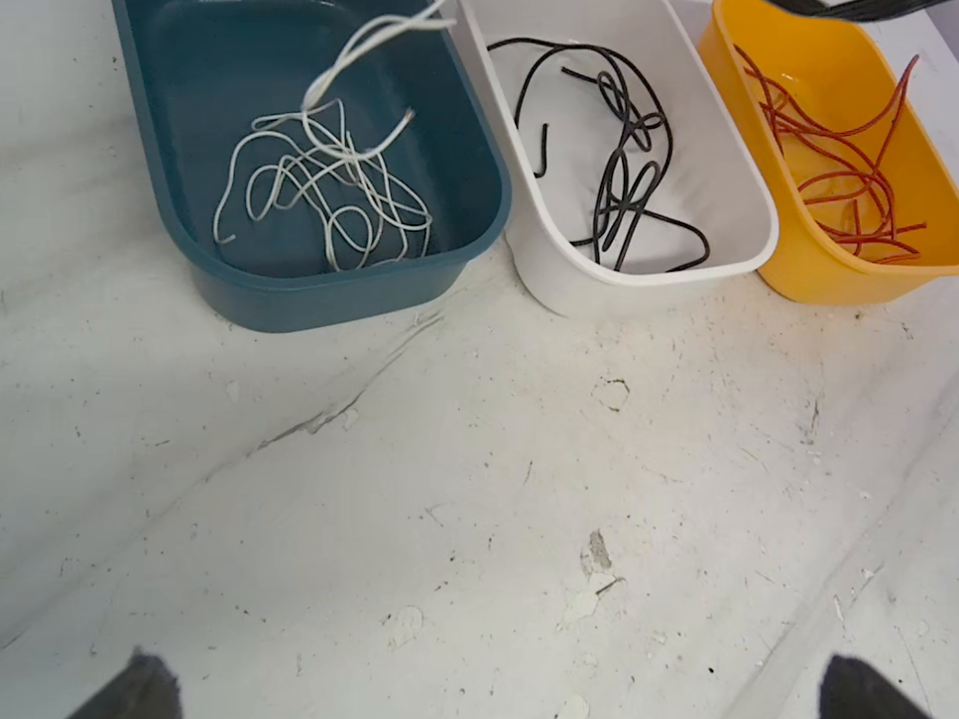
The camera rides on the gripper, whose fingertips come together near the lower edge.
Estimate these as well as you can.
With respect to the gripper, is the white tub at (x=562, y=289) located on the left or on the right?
Right.
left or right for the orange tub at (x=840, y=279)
Right.
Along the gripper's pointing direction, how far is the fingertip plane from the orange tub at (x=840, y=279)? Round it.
0.33 m.
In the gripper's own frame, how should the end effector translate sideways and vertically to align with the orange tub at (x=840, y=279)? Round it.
0.22 m to the right; 0.08 m down.
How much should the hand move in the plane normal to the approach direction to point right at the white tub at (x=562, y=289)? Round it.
0.03 m to the right; 0.06 m down.
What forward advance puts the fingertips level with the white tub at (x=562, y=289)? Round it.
0.27 m.
